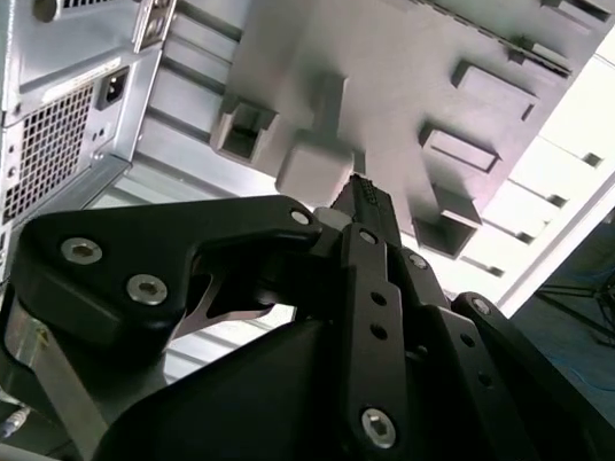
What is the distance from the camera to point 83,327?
0.241 ft

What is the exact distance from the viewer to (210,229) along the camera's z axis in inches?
3.90

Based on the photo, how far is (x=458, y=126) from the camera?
31.9 centimetres

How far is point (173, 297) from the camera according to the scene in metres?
0.078

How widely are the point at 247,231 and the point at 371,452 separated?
0.191 ft

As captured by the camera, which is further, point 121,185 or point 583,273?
point 583,273

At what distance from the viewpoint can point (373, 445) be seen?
0.202ft

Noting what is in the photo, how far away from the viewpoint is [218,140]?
0.301 metres

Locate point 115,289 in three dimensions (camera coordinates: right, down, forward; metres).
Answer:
(-0.031, 0.009, 0.074)

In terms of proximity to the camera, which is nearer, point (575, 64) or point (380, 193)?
point (380, 193)

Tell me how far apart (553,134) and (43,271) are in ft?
1.126

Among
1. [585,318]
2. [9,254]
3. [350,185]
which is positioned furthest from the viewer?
[585,318]

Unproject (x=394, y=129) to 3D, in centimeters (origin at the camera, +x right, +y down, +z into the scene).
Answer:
(6.2, -7.3, 32.5)

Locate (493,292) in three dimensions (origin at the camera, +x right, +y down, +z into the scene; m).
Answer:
(0.168, 0.056, 0.401)

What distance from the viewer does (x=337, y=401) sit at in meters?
0.067

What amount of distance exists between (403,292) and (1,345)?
0.287ft

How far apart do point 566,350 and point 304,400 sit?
175.9 cm

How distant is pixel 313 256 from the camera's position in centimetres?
11.7

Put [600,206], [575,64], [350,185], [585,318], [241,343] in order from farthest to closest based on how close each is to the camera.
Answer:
[585,318]
[241,343]
[600,206]
[575,64]
[350,185]

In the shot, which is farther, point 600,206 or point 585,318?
point 585,318

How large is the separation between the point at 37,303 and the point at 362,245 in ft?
0.238

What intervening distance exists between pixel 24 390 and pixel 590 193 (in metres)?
0.380

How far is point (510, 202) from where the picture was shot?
0.355 metres
